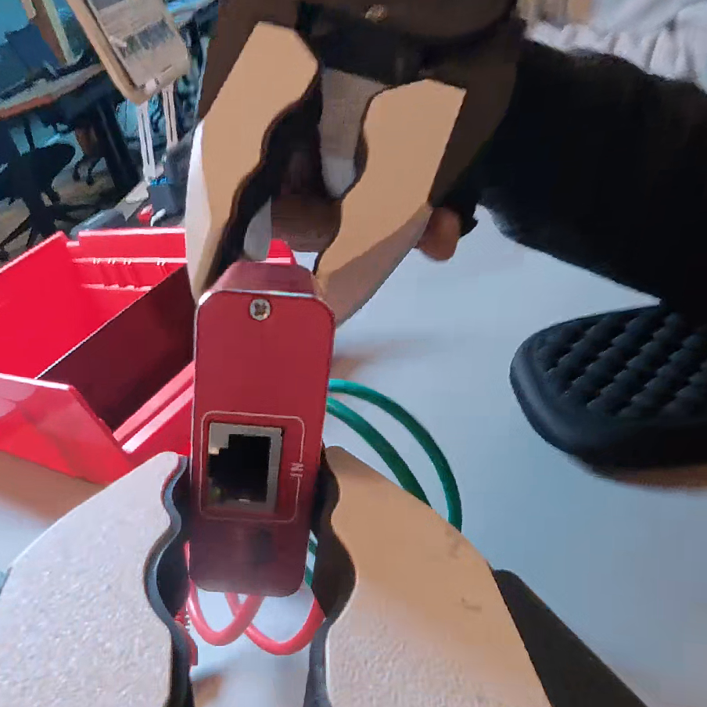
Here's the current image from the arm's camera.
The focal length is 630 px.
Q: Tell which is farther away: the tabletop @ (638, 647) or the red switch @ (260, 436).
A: tabletop
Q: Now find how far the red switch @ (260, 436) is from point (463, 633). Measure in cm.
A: 5.0
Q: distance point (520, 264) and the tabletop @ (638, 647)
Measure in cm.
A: 37.7
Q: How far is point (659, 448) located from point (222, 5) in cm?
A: 27.8
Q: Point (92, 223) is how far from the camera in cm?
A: 89.1
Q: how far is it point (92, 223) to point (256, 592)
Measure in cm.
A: 87.5
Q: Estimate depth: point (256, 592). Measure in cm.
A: 11.8
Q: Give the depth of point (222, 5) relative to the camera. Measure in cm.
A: 23.1
